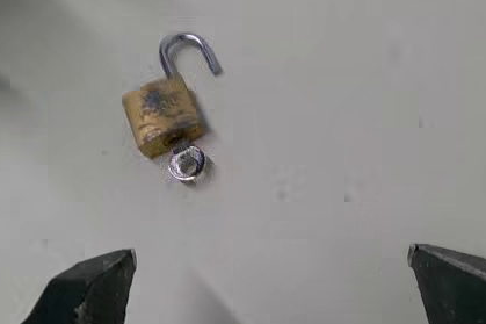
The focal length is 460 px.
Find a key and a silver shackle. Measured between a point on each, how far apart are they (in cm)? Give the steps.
Key: pixel (187, 162), depth ~ 16.0 cm
Silver shackle: pixel (185, 37), depth ~ 17.9 cm
Gap in the image plane ~ 5.2 cm
Depth gap = 17.9 - 16.0 = 1.9 cm
Distance = sqrt(gap in the image plane**2 + depth gap**2) = sqrt(5.2**2 + 1.9**2) = 5.5 cm
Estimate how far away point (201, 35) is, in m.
0.18
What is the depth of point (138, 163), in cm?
16.4
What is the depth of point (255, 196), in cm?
15.2
